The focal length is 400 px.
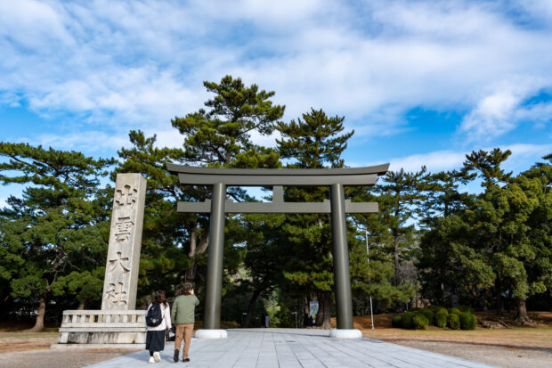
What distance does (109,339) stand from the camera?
10633 millimetres

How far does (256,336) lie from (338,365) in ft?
26.4

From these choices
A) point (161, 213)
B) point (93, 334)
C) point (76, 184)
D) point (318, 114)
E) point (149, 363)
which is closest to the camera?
point (149, 363)

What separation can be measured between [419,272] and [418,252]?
276 cm

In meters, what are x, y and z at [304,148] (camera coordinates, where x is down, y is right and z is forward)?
(-2.02, 1.64, 22.33)

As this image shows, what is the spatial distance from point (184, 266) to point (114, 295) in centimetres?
760

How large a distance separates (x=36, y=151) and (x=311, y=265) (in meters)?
19.6

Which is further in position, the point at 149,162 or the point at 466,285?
the point at 466,285

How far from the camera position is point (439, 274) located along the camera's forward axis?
31.3 metres

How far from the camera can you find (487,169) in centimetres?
3083

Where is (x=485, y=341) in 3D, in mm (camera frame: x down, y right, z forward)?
(5372, 7162, 13698)

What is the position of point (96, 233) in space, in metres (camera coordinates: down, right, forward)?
(3.17, -11.46, 25.49)

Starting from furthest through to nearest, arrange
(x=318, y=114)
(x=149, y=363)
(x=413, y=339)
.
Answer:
(x=318, y=114) > (x=413, y=339) > (x=149, y=363)

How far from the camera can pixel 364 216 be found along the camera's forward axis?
23.5 metres

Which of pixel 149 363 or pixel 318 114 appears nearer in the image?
pixel 149 363

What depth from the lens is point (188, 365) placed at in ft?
20.4

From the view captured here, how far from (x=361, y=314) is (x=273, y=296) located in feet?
33.2

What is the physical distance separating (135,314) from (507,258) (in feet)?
70.2

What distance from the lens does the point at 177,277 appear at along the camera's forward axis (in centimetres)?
2252

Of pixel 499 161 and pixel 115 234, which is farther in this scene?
pixel 499 161

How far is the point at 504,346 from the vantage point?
1176cm

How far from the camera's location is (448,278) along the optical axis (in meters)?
29.5

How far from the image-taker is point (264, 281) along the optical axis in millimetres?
27475
